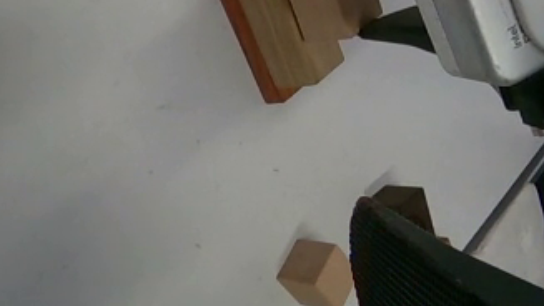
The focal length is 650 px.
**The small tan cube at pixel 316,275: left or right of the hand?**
Right, as far as I can tell.

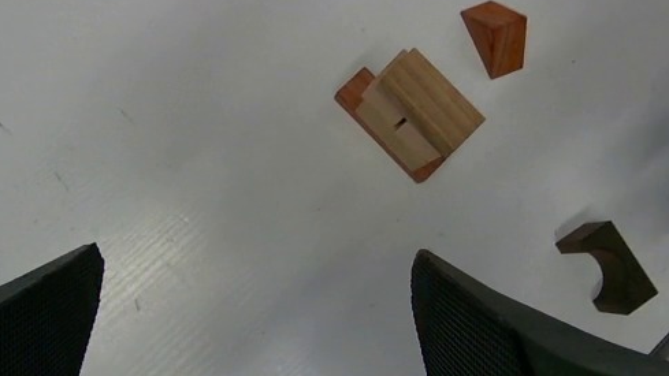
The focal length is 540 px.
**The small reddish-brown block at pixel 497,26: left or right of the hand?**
Right, as far as I can tell.

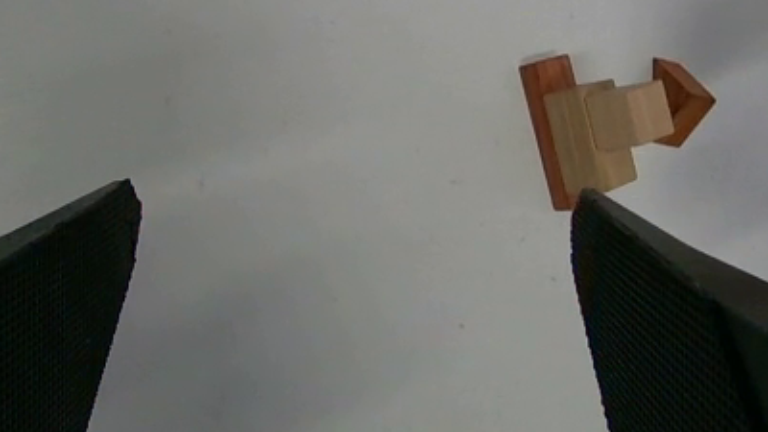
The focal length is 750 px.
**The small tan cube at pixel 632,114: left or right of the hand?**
Right, as far as I can tell.

